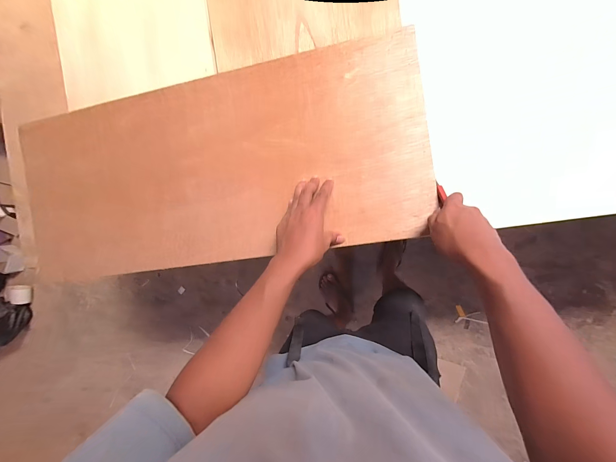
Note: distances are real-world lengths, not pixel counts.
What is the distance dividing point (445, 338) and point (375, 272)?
478 mm

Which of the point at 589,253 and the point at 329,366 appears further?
the point at 589,253

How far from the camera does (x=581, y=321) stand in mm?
1172

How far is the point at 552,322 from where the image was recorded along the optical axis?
0.264 metres

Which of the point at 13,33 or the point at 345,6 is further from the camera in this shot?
the point at 13,33

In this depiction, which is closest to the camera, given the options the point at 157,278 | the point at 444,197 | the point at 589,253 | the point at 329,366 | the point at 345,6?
the point at 329,366

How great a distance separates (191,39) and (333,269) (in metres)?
1.027

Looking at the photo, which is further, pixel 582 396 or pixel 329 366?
pixel 329 366

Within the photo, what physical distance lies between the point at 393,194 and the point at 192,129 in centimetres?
41.0

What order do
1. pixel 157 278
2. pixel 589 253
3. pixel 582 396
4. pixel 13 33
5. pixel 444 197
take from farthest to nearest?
pixel 157 278
pixel 589 253
pixel 13 33
pixel 444 197
pixel 582 396

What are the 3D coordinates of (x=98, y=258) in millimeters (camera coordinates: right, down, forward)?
(-443, 59, 559)

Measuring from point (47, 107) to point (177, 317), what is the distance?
1200 mm

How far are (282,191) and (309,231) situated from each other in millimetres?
131

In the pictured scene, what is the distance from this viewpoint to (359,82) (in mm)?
466

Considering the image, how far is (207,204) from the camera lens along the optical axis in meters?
0.522

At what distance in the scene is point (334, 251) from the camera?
130.6 centimetres

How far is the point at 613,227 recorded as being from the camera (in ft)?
3.615

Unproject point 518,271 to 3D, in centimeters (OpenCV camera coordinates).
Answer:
(24.0, 4.6, 30.2)

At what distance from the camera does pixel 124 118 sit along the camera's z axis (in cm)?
54.7

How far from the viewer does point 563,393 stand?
23.8 cm

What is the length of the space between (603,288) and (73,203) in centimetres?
189.5

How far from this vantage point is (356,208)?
0.476m

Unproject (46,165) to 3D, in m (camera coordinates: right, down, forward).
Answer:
(-0.578, -0.145, 0.584)
